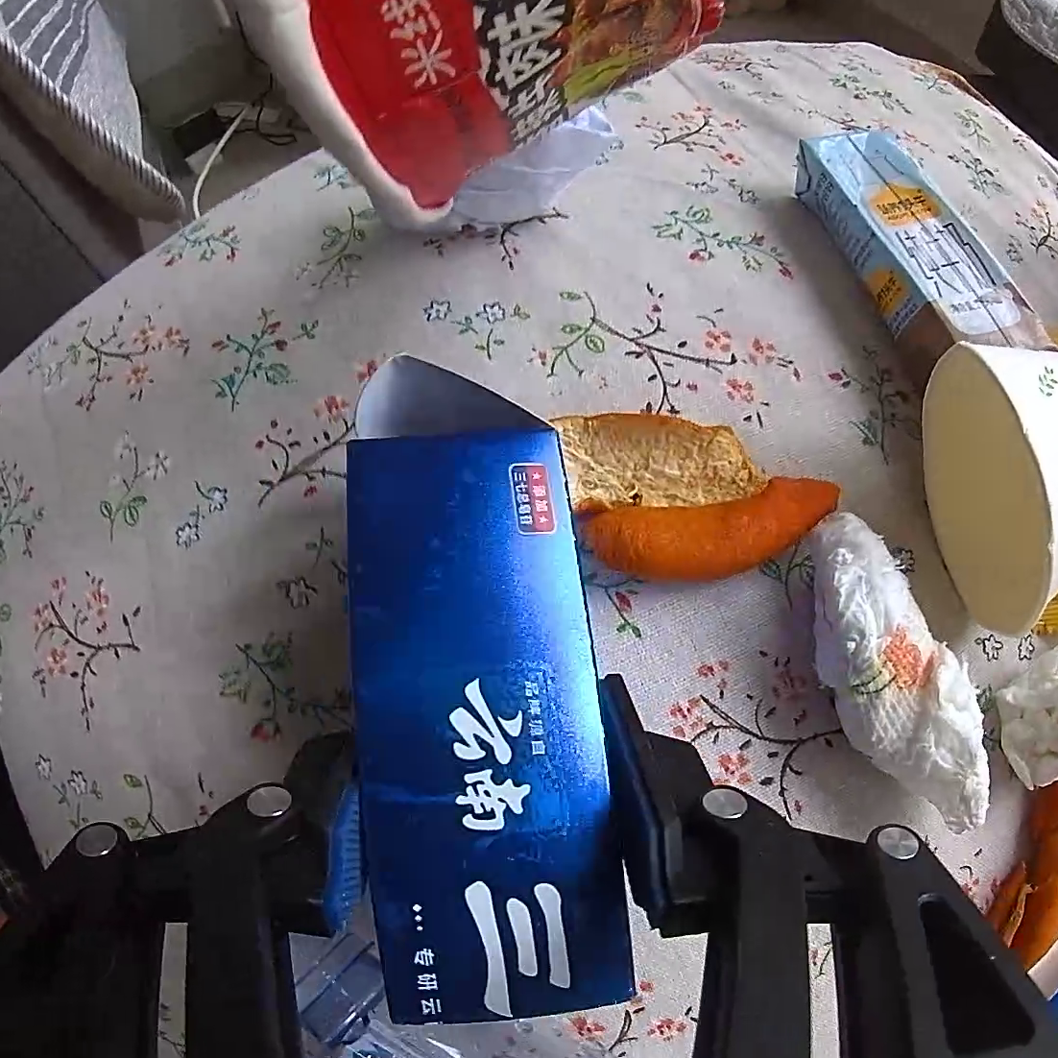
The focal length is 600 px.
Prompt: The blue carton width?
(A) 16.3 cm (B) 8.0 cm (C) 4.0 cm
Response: (C)

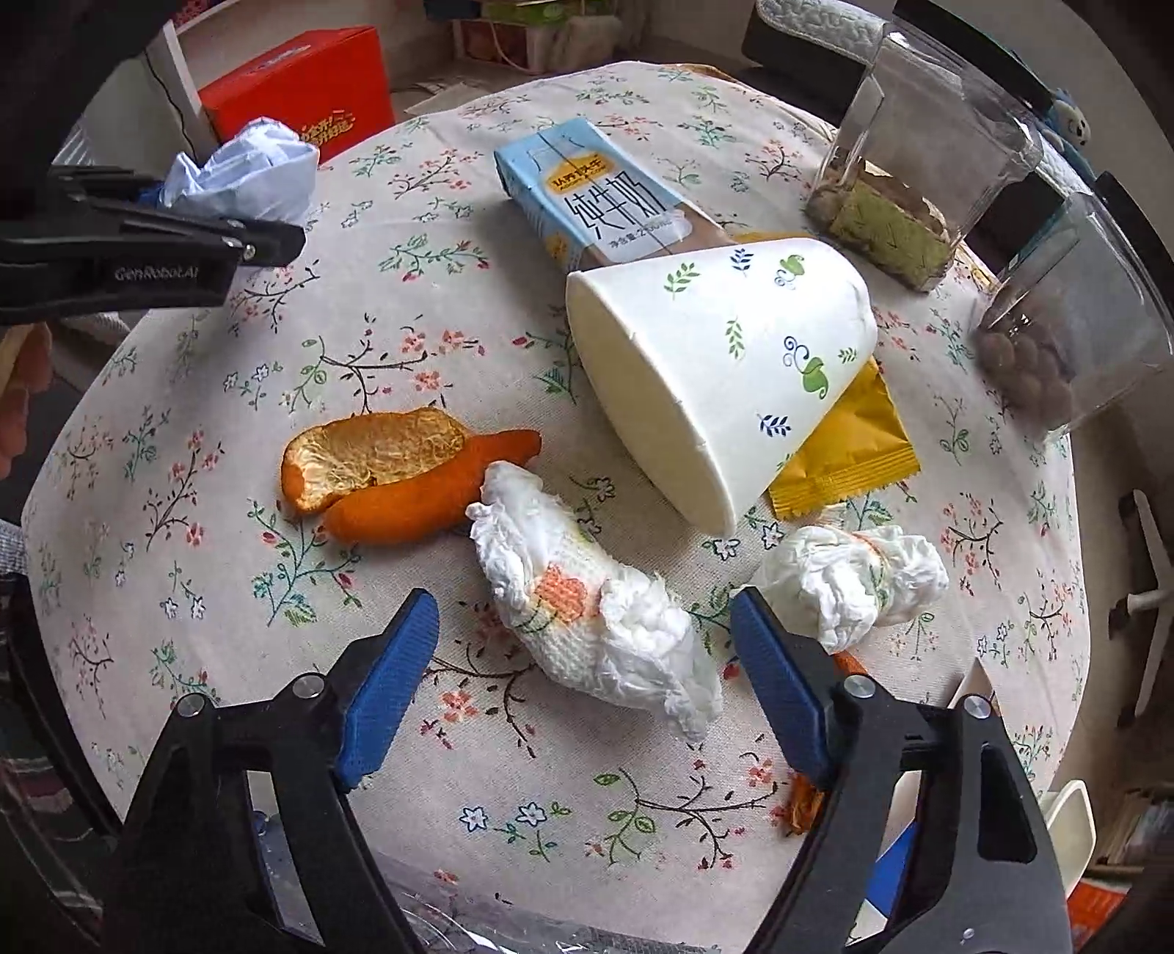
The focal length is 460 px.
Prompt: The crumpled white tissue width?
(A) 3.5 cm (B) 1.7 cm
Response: (A)

